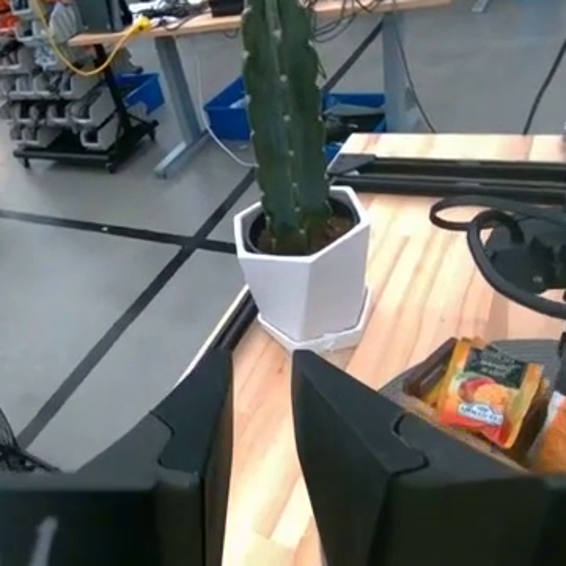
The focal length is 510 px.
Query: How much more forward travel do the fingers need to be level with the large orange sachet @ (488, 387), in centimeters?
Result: 25.9 cm.
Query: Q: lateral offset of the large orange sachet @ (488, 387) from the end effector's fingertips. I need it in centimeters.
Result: Right: 20.6 cm.
